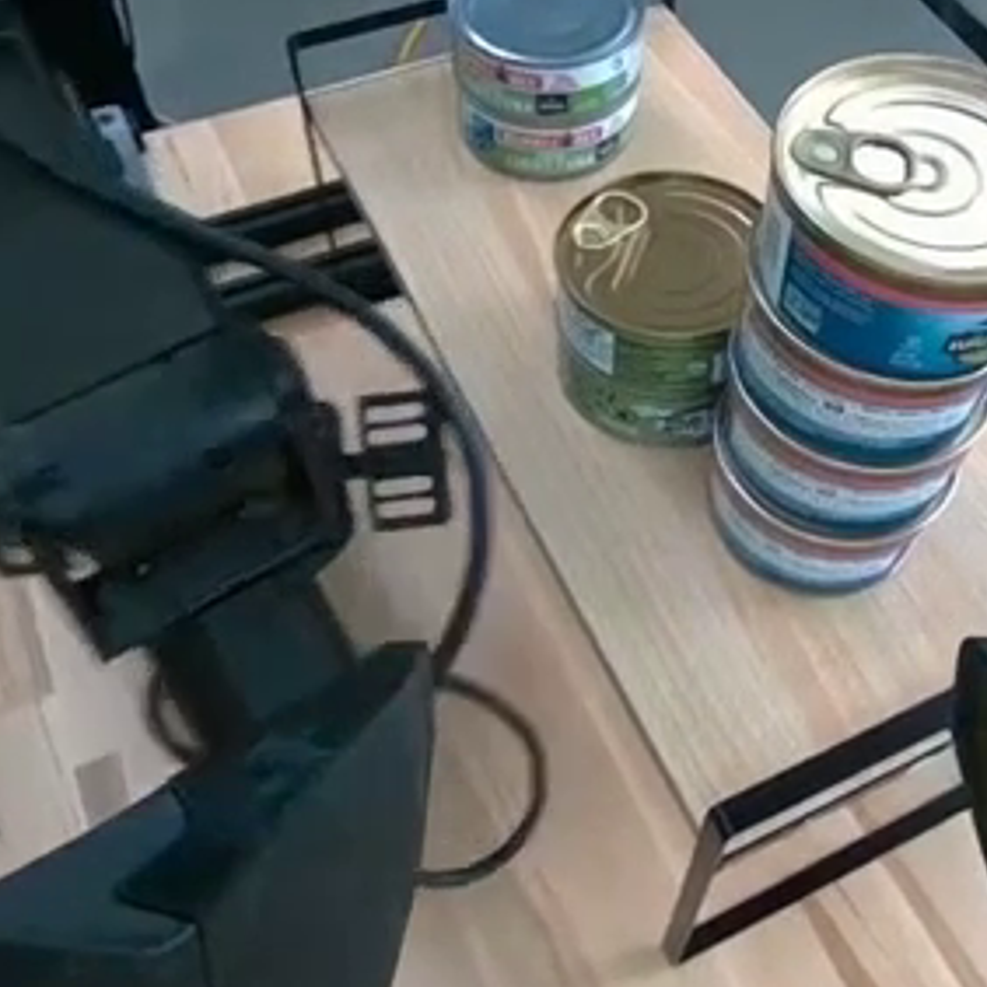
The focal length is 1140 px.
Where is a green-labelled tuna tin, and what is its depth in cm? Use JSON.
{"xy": [547, 5], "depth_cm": 49.1}
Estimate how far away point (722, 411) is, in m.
0.391
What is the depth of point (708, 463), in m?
0.440
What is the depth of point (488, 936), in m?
0.480
